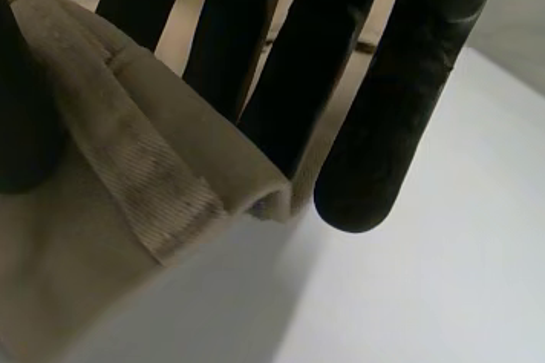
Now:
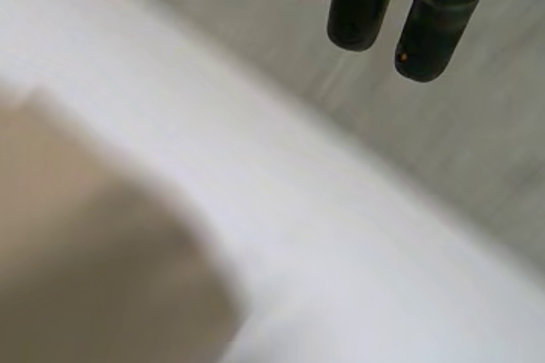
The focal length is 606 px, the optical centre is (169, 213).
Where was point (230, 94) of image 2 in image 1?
out of view
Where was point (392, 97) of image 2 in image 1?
out of view
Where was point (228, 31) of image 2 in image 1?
out of view
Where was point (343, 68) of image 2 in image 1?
out of view
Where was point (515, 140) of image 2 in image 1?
out of view
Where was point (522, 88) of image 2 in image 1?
out of view
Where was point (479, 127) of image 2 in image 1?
out of view
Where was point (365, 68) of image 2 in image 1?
out of view
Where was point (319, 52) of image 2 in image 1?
out of view
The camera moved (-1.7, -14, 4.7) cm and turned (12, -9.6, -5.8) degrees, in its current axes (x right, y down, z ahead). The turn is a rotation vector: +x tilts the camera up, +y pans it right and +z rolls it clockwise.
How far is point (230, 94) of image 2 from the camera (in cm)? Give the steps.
Match in image 1: out of view, so can't triangulate
Depth ~ 62.0 cm
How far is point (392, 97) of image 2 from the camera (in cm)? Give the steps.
Match in image 1: out of view, so can't triangulate
Depth ~ 60.2 cm
